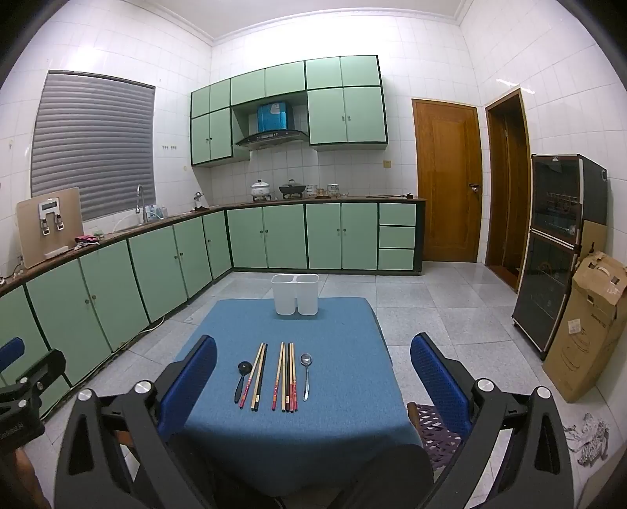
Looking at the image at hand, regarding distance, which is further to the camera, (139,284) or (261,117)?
(261,117)

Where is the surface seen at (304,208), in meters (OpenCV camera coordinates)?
(-0.090, -0.589, 2.380)

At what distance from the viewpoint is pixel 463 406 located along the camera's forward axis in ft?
0.209

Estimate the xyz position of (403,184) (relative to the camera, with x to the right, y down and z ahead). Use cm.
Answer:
(105.2, -96.4, 258.1)

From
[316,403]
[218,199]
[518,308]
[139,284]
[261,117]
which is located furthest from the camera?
[218,199]

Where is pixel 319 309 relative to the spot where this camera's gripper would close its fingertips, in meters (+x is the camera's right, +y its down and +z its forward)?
(0.018, 0.114, 0.699)

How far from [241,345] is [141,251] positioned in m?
1.382

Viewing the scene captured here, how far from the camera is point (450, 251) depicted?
8.867ft

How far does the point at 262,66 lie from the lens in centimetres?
235.6

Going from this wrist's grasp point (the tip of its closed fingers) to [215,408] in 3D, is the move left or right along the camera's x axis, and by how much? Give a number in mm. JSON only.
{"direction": "left", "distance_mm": 210}

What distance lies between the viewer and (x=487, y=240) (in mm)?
2424

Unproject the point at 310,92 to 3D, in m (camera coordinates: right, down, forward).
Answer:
(-0.036, -1.812, 2.036)

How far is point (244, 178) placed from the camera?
2.957m

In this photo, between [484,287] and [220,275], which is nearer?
[484,287]

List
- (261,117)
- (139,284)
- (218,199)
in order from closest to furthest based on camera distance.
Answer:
(139,284)
(261,117)
(218,199)

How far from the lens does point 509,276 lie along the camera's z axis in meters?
2.077

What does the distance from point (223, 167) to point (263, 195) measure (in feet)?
3.044

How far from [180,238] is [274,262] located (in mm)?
1100

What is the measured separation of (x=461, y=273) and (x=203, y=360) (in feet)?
9.249

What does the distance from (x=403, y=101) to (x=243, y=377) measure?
3.066m

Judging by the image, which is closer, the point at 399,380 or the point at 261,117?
the point at 399,380

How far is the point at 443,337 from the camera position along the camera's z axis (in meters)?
1.356

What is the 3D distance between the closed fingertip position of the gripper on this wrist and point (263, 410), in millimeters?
406

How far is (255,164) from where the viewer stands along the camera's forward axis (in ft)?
9.419

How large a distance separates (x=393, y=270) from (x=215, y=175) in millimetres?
2651

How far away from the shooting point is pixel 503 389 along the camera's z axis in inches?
32.42

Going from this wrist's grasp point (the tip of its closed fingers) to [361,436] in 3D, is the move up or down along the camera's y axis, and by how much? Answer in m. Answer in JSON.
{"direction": "down", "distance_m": 0.280}
